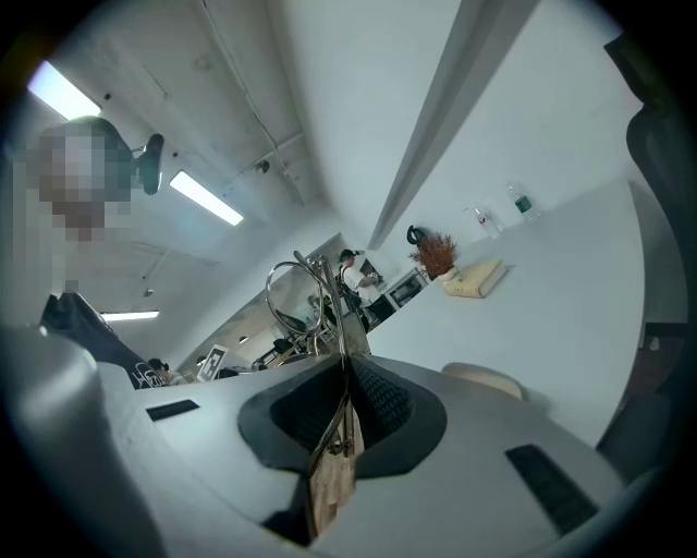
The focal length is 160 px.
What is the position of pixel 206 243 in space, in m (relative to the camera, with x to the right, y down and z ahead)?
(-2.732, -0.622, 2.534)

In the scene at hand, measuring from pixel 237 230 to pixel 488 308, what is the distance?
373.2 cm

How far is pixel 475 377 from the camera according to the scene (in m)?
0.199

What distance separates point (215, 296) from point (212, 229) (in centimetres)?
159.0

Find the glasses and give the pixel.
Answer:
(296, 292)

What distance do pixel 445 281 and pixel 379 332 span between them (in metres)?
0.441

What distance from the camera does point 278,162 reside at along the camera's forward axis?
2.029 metres

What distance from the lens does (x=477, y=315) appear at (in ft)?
1.295

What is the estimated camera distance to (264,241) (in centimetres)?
317.5

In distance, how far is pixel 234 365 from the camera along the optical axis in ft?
0.667

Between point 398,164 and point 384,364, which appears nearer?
point 384,364

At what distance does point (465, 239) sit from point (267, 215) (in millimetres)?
3272

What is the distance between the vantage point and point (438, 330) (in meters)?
0.490

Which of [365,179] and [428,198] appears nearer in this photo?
[428,198]

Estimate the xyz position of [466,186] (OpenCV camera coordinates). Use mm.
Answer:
(689, -523, 775)

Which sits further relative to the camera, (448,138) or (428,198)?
(428,198)

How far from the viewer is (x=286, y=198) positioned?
289.4 cm

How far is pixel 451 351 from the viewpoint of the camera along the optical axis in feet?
1.173
